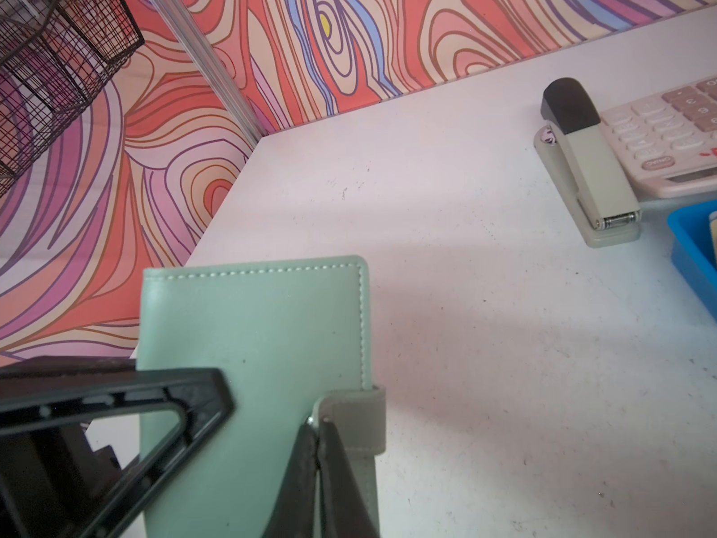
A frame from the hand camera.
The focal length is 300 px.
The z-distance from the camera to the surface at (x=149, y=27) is 50.6 cm.
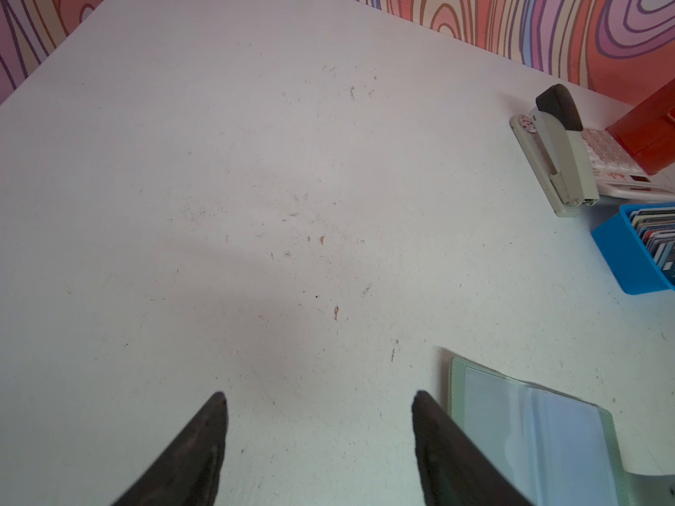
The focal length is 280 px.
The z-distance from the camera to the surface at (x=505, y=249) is 31.5 cm.
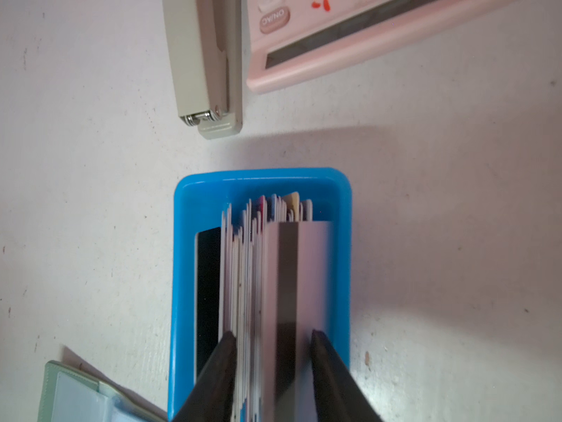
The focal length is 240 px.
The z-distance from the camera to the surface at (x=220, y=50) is 15.0 cm.
